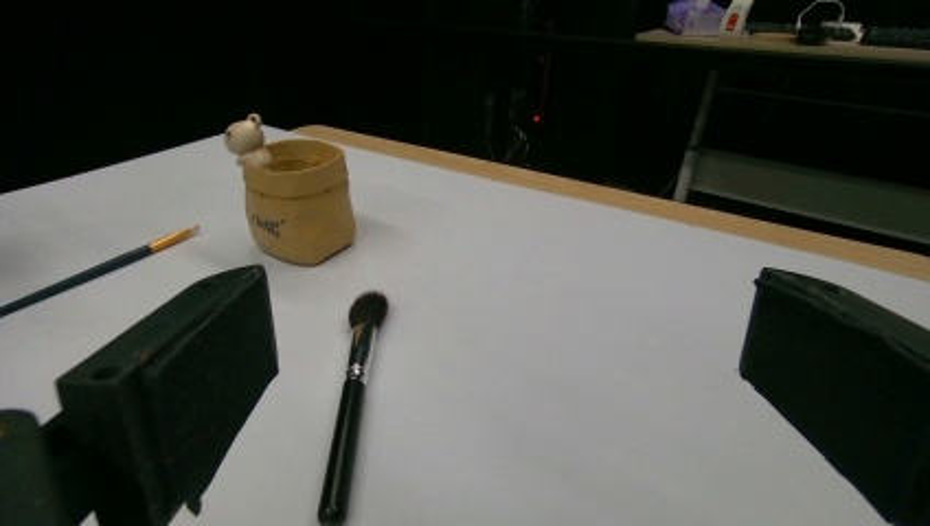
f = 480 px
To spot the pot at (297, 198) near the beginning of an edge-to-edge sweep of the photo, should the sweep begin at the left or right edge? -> left
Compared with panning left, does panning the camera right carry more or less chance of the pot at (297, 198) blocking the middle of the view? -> less
